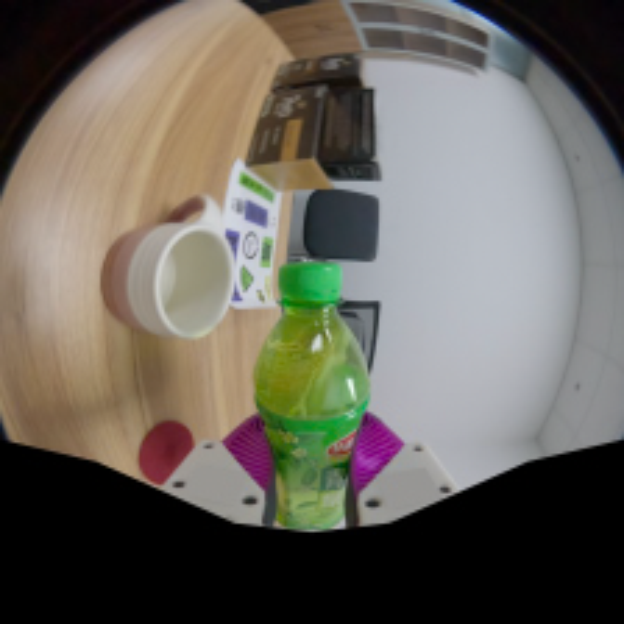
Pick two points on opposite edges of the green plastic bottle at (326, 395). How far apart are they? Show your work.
Physical size ≈ 4.7 cm
Opposite edges: (257, 395), (369, 395)
Size in the image = 369 − 257 = 112 px
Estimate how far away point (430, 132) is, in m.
1.143
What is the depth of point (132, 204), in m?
0.139
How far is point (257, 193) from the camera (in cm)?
31.1
